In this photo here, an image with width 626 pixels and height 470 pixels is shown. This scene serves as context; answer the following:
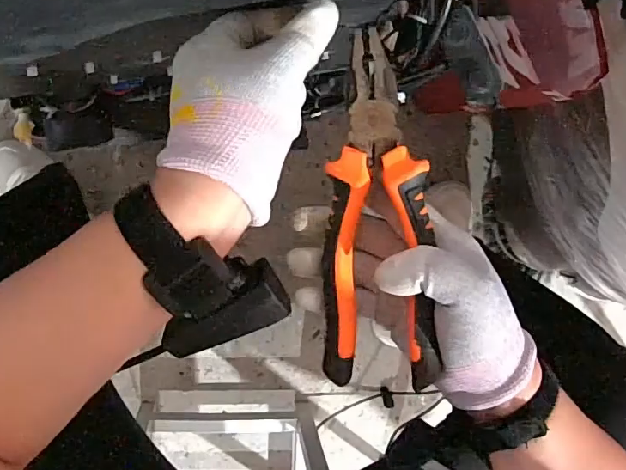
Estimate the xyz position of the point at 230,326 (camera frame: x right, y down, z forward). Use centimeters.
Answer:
(-4.3, 4.9, 27.7)

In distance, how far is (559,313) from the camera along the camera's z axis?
19.10 inches

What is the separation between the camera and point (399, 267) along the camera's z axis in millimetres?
264

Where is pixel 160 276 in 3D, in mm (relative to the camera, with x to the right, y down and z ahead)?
(-68, 19, 231)

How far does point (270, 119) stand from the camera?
0.764 feet

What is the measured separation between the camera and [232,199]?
0.768ft

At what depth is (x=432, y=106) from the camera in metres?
0.814

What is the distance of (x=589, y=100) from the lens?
0.542m

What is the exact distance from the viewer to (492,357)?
0.852 ft

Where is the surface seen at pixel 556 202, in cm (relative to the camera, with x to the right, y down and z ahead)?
(32.7, -4.0, 65.8)

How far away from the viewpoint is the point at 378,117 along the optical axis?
0.281m

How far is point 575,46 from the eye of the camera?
51.1 centimetres
